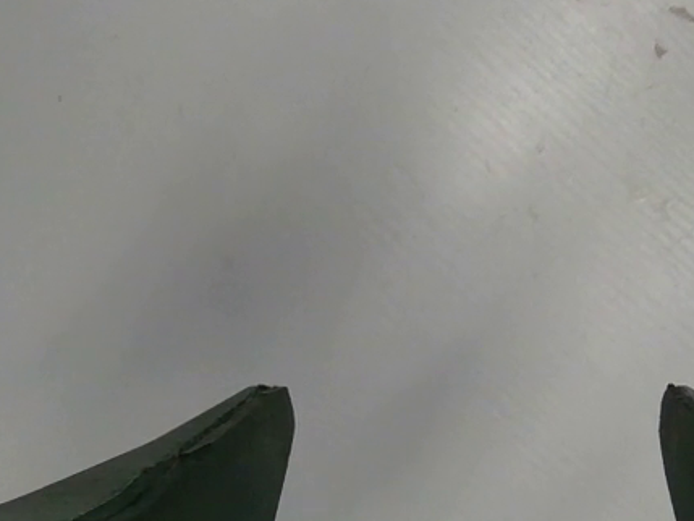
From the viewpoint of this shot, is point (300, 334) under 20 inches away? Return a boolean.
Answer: True
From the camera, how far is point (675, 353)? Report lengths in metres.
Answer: 0.273 metres, roughly.
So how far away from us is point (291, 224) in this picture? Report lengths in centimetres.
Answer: Close to 28.4 centimetres.
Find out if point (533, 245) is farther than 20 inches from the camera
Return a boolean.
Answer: False
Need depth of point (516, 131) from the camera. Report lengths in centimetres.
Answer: That's 26.7 centimetres.
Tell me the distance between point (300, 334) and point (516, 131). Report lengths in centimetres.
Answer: The distance is about 11.8 centimetres.
